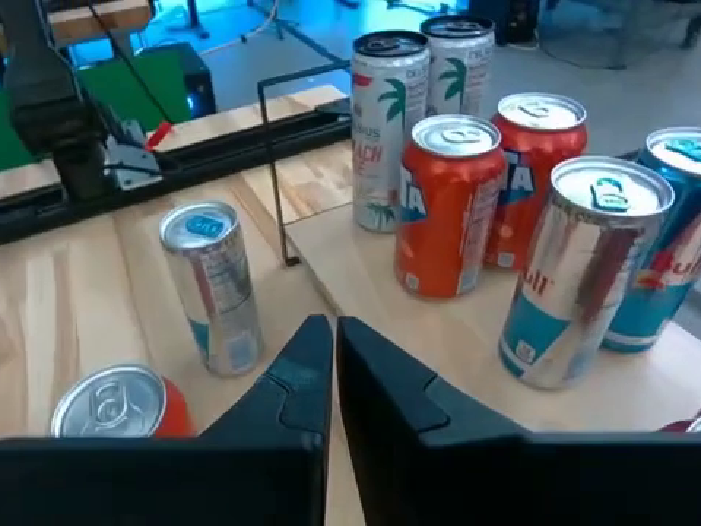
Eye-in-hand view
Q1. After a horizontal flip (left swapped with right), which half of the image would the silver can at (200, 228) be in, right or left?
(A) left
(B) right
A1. B

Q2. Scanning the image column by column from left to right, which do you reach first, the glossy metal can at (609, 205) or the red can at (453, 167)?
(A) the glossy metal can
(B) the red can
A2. B

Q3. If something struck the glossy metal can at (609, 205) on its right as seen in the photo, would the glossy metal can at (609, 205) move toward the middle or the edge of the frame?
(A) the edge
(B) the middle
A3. B

